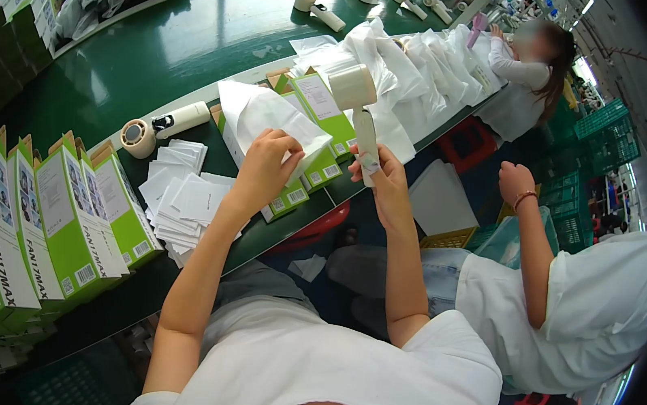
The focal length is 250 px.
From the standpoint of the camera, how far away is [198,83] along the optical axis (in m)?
0.443

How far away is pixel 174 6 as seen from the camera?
0.492 metres

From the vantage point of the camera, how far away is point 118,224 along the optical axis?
27.4 centimetres

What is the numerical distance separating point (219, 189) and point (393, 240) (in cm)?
27.9

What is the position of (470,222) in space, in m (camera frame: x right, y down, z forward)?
(0.967, 0.138, 1.426)

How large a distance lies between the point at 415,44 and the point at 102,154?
762mm

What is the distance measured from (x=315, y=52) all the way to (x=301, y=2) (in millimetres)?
195

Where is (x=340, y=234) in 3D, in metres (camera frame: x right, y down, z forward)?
(0.081, 0.150, 1.181)

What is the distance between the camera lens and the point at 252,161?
11.74 inches

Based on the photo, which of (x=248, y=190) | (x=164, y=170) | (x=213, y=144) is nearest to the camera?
(x=248, y=190)

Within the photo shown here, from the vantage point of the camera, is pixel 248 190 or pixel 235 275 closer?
pixel 248 190

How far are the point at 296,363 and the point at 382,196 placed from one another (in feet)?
0.754

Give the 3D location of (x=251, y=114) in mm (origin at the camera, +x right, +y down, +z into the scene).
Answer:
(-115, -144, 378)

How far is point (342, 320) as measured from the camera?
1083mm

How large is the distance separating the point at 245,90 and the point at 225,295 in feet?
1.344

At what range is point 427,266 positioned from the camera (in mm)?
582

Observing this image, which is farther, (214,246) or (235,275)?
(235,275)

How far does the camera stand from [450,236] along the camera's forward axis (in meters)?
1.186

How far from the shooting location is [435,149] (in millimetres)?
1440

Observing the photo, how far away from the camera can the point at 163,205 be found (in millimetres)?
336

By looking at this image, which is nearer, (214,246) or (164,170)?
(214,246)

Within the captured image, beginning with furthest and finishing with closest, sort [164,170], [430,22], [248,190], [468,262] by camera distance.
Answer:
[430,22]
[468,262]
[164,170]
[248,190]

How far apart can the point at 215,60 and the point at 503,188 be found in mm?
680
